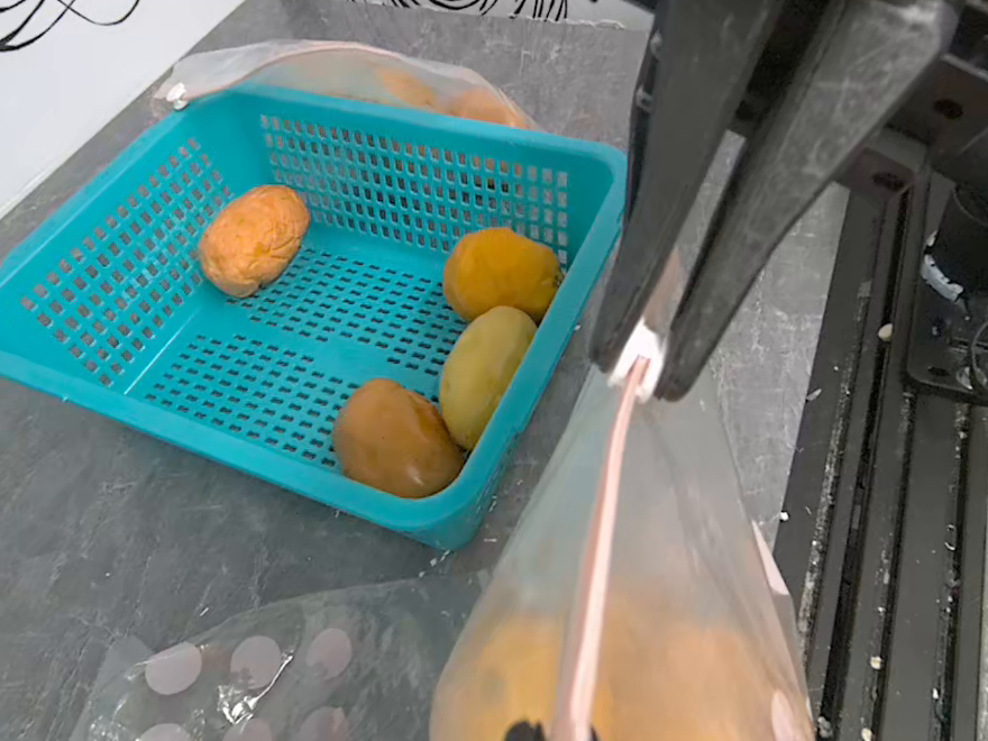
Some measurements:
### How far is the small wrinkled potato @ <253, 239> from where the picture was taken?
around 54.2 cm

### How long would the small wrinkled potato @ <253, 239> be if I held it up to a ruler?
around 8.6 cm

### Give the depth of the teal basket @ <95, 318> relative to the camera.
around 50.4 cm

